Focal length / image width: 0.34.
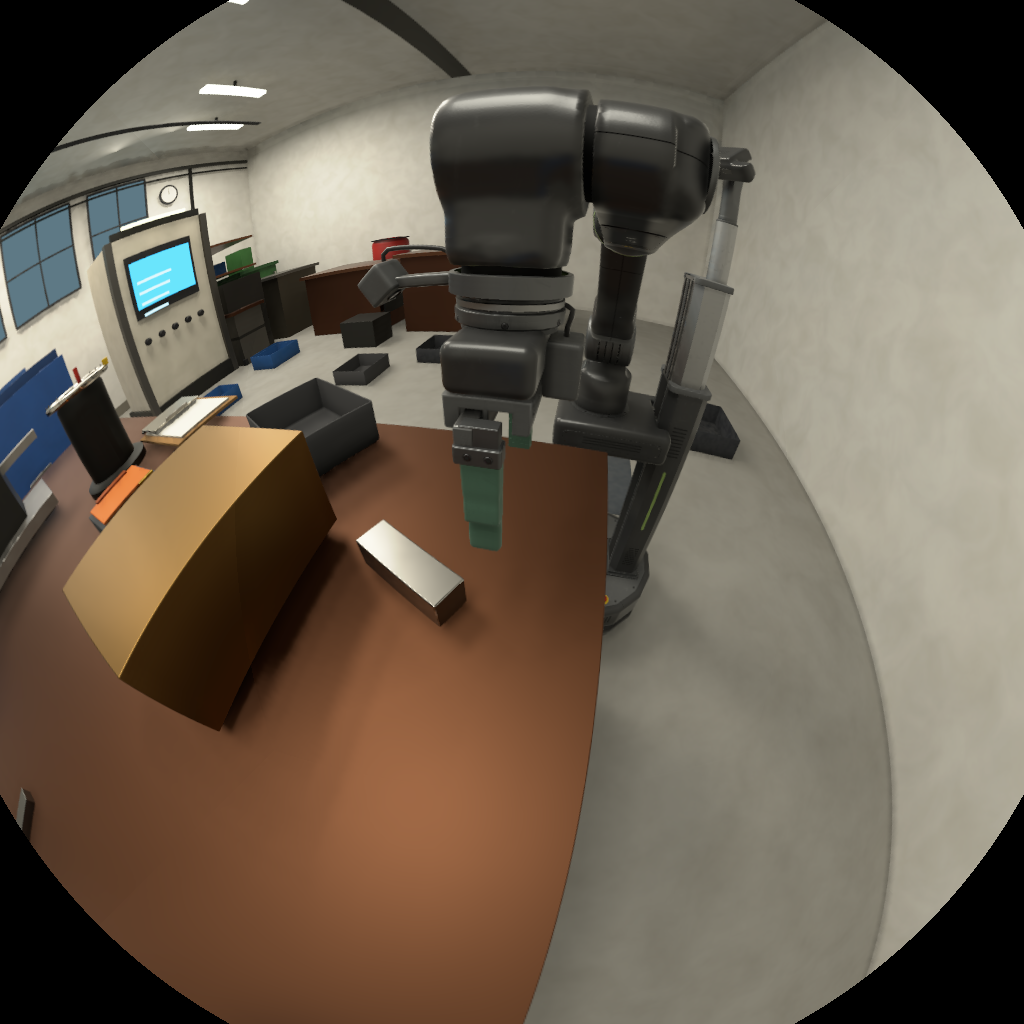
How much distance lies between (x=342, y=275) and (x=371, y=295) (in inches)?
206.59

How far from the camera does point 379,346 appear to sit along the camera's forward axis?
149.32 inches

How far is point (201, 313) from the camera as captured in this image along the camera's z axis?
8.998 feet

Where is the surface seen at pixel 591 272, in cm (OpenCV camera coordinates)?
(134.5, -405.3, 490.9)

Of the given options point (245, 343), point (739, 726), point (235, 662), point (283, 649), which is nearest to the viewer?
point (235, 662)

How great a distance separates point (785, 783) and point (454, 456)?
5.597 ft

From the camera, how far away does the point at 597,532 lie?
51.6 cm

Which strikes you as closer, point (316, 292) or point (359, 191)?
point (316, 292)

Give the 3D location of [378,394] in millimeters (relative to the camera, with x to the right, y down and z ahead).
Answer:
(-1165, -1026, 2811)

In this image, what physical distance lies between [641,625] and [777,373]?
295.1 cm

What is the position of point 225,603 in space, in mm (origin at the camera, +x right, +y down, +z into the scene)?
(-305, 97, 279)

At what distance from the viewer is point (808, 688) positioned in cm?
107.9

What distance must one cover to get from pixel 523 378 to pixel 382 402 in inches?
113.88

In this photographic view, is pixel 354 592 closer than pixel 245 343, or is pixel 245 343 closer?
pixel 354 592

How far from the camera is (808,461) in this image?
2080mm

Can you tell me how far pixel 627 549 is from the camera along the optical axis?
1163 millimetres

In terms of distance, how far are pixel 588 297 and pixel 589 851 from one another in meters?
6.684

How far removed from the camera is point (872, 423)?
1340 mm

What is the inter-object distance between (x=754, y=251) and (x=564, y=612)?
4.799 meters

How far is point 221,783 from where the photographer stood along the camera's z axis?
0.711 ft

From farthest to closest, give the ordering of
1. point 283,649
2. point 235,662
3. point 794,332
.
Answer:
point 794,332, point 283,649, point 235,662

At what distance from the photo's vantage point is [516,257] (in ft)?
0.442
